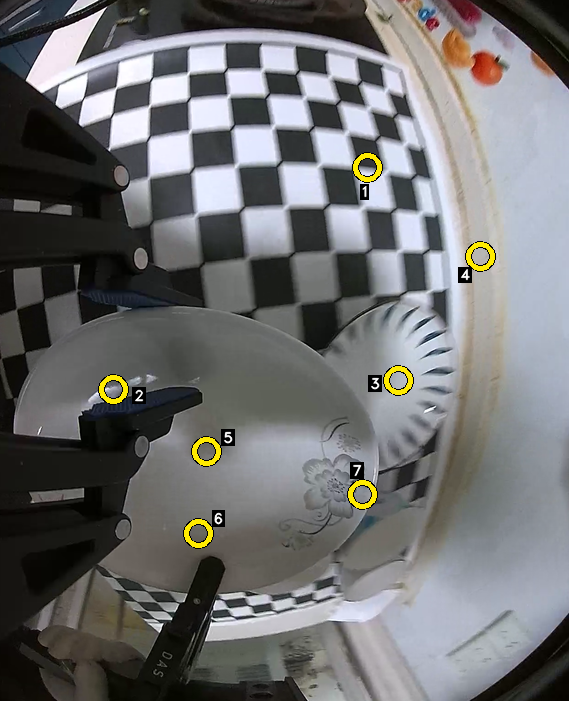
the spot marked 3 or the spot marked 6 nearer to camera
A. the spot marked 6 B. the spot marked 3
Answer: A.
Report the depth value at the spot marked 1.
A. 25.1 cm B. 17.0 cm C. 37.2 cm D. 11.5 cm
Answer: A.
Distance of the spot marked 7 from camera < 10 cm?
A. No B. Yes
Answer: A.
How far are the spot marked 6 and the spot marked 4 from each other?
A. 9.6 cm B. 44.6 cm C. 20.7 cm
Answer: B.
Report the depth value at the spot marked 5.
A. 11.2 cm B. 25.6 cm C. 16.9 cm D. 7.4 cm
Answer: C.
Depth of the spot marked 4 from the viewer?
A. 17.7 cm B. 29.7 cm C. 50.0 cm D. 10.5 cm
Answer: B.
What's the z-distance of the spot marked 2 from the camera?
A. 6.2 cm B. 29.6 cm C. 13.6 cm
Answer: C.
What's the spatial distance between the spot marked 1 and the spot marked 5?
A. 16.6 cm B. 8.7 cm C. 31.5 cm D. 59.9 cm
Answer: C.
